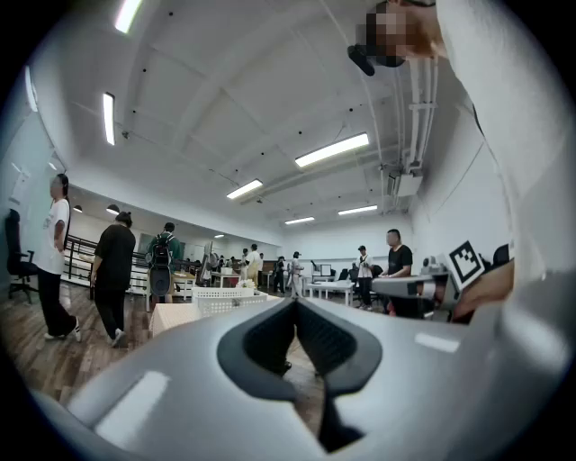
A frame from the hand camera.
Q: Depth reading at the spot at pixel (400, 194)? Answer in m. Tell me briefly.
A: Somewhere near 2.76 metres.
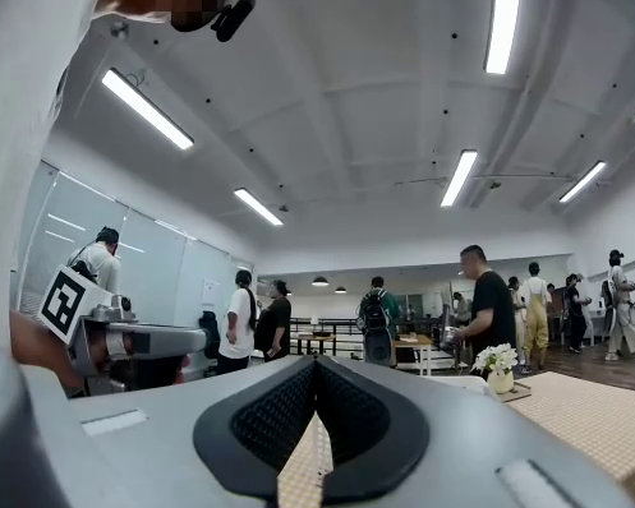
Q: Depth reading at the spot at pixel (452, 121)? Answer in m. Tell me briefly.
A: Somewhere near 2.07 metres.
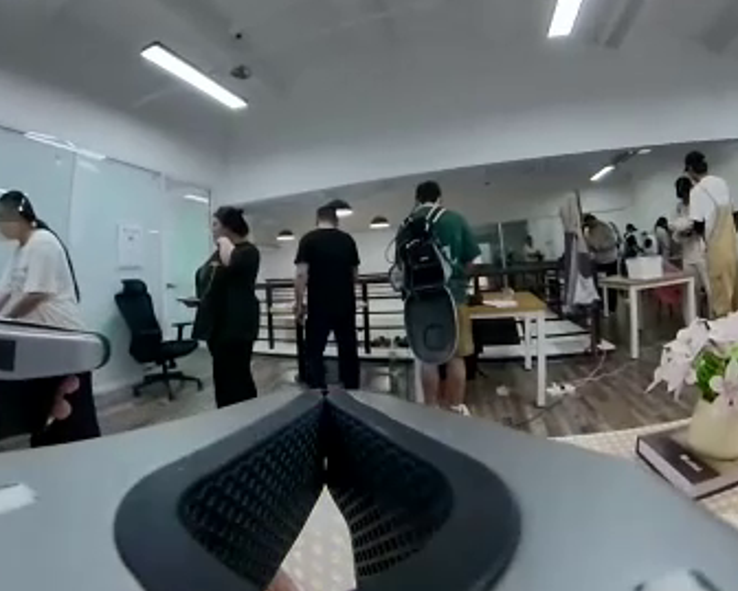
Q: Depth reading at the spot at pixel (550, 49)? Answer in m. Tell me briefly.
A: Somewhere near 2.88 metres.
